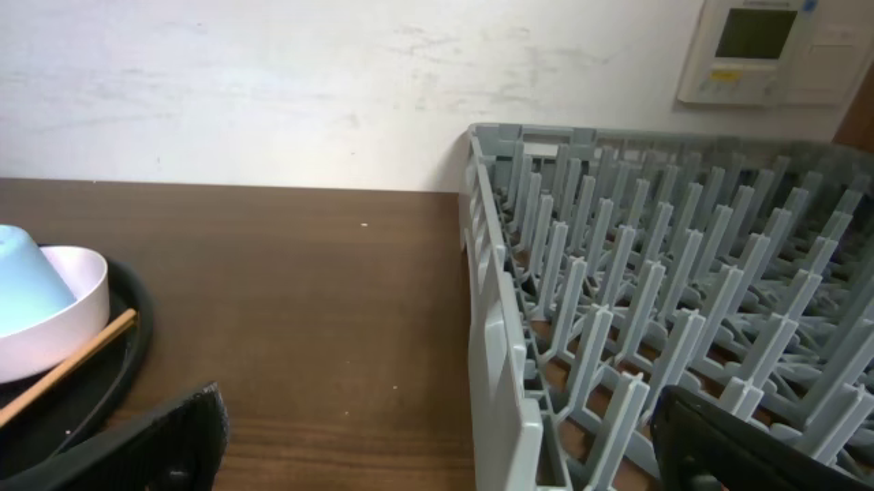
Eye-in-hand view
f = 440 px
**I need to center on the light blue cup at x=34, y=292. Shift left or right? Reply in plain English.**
To reach the light blue cup at x=34, y=292, the hand has to go left.

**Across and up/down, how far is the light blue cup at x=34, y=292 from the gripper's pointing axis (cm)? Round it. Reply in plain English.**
To center the light blue cup at x=34, y=292 on the tool axis, the gripper moves 28 cm left and 9 cm down.

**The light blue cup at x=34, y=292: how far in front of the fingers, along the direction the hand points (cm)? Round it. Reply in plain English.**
Along the gripper's pointing direction, the light blue cup at x=34, y=292 lies ahead of the fingertips by 19 cm.

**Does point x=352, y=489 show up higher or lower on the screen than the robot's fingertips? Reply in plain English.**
In the picture, point x=352, y=489 appears lower than the robot's fingertips.

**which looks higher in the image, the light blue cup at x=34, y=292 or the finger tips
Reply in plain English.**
The light blue cup at x=34, y=292 is higher in the image.

